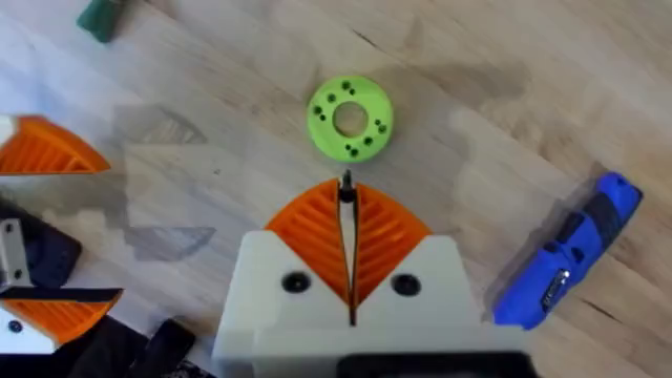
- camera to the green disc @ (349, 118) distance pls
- about 0.414m
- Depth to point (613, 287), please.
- about 0.447m
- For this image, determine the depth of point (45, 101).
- about 0.427m
